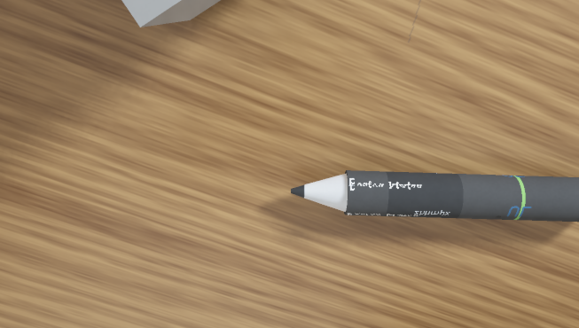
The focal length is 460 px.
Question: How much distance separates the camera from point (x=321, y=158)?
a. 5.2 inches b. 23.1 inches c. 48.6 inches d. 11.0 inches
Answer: a

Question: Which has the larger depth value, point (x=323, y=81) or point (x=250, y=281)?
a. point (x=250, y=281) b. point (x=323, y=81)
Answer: a

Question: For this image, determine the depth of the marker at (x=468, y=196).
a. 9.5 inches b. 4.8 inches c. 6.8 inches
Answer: b

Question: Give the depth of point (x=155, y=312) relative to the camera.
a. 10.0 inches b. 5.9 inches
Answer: b

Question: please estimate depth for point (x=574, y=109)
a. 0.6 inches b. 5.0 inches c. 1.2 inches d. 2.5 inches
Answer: b

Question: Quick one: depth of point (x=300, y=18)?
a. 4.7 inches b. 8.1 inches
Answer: a

